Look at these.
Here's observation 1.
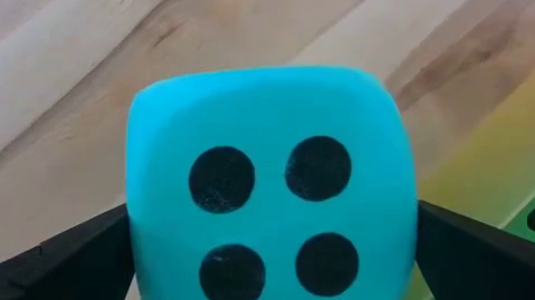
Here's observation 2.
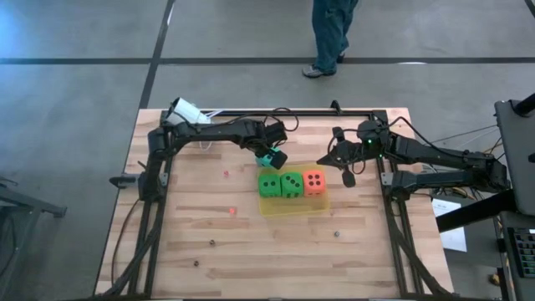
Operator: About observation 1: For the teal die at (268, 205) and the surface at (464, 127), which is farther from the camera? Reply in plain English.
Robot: I'd go with the surface at (464, 127).
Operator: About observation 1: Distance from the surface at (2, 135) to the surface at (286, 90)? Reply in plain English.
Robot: The distance is about 139mm.
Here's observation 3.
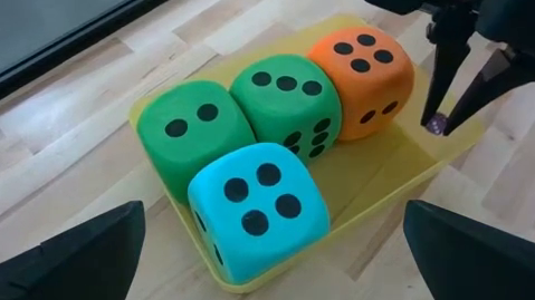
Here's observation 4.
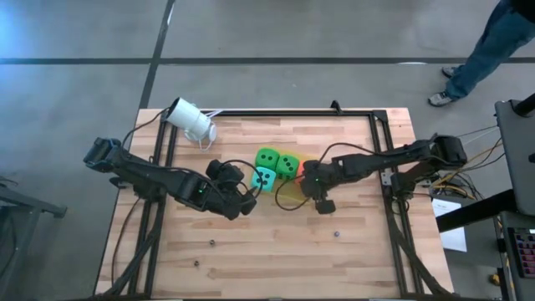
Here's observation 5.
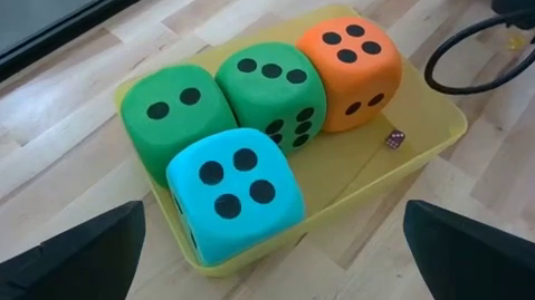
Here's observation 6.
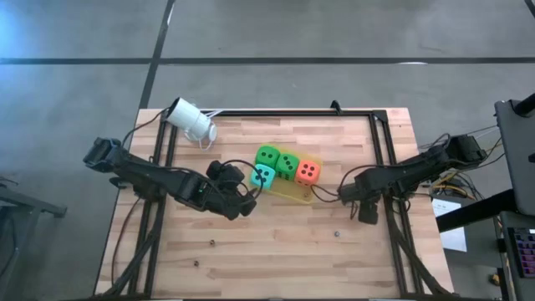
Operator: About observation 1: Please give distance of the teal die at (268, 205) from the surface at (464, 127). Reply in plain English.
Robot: Estimated: 136mm.
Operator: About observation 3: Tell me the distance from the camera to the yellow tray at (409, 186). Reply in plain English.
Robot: The camera is 340mm from the yellow tray at (409, 186).
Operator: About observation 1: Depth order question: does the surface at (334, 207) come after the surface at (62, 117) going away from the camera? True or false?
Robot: False
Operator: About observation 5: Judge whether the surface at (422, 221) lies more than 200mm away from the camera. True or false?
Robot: False
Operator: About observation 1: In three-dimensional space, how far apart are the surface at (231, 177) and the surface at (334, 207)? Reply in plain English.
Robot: The distance is about 28mm.
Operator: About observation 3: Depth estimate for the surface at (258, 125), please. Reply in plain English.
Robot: 291mm or so.
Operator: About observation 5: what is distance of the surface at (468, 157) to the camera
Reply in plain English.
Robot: About 367mm from the camera.
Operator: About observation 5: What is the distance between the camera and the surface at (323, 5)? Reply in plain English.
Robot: 478mm, roughly.
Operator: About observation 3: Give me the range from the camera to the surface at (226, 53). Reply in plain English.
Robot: Looks like 439mm.
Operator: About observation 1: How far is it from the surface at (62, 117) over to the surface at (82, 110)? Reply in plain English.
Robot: Close to 9mm.
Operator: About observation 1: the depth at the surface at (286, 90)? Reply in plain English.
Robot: I'd estimate 91mm.
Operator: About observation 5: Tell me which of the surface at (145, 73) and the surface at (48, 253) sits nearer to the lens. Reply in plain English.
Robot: The surface at (48, 253) is nearer the lens.
